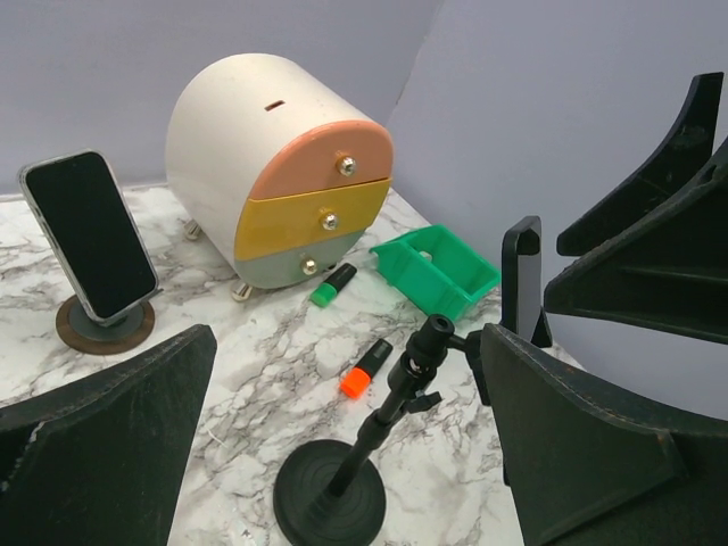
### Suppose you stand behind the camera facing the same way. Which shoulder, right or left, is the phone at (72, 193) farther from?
right

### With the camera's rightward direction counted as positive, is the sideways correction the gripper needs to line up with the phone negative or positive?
negative

